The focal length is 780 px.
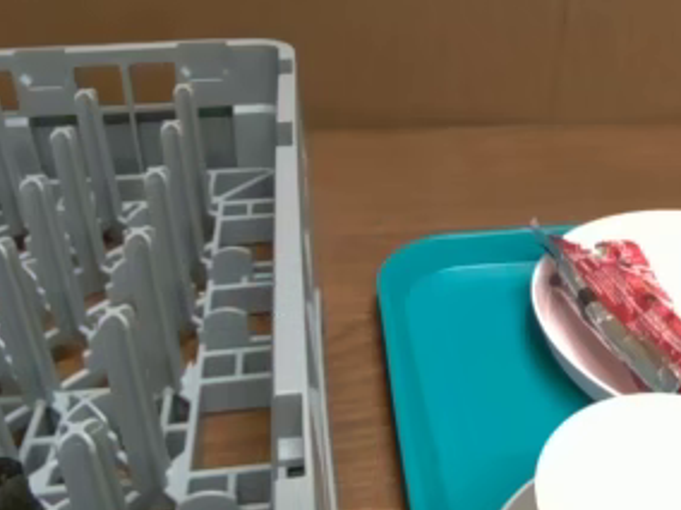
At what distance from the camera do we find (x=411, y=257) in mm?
423

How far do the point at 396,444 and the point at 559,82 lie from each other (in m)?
0.370

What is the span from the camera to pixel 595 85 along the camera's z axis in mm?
593

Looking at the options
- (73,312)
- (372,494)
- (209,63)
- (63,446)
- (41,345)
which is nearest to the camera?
(63,446)

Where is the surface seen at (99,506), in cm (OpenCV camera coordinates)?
(-6.4, 6.8, 21.9)

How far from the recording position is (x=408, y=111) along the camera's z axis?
60.8 centimetres

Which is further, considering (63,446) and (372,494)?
(372,494)

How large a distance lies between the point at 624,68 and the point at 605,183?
121 mm

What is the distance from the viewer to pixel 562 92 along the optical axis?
597 mm

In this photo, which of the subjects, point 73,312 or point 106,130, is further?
point 106,130

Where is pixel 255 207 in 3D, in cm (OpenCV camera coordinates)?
(-4.6, -2.7, 44.2)

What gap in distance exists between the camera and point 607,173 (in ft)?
1.750

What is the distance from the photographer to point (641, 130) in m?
0.596

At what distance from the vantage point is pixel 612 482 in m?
0.192

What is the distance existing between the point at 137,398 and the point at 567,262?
0.687 feet

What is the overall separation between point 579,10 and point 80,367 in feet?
1.382

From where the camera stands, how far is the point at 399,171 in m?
0.549

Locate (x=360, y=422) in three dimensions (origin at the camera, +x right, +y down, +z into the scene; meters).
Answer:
(0.010, 0.072, 0.341)

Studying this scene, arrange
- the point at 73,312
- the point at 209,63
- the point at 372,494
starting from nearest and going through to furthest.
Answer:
the point at 372,494 → the point at 73,312 → the point at 209,63

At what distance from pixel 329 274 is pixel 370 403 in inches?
4.26

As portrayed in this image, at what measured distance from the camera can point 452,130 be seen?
608mm

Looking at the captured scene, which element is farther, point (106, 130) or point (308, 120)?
point (308, 120)

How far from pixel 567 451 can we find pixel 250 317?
8.43 inches
